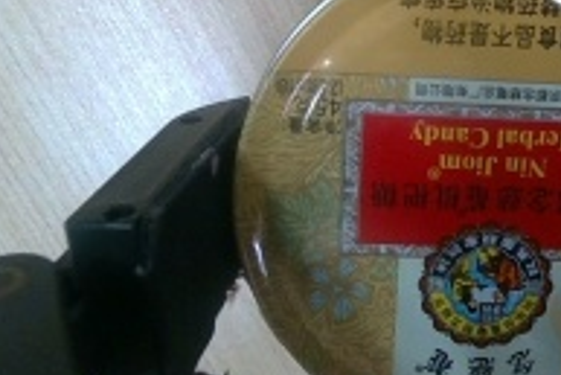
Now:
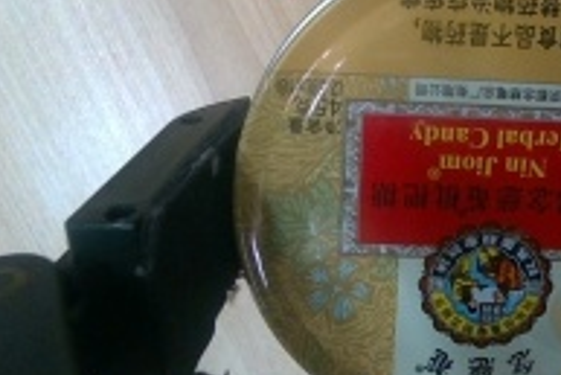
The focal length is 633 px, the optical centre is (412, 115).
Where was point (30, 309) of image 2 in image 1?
on the gripper
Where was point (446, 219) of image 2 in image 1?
moved
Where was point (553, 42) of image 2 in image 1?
moved
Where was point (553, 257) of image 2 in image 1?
moved
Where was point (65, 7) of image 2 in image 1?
out of view
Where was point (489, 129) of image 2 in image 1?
moved
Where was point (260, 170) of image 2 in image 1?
moved
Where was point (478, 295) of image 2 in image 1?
moved
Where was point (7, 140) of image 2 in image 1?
out of view
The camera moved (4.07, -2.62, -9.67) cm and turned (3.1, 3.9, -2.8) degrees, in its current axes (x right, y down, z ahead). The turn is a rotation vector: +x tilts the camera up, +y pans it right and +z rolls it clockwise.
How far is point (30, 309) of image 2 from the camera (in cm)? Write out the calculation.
In image 1: it moves with the camera, so can't triangulate
Depth by eye ≈ 6.0 cm
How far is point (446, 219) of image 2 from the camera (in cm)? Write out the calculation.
In image 1: it moved, so can't triangulate
Depth by eye ≈ 8.1 cm
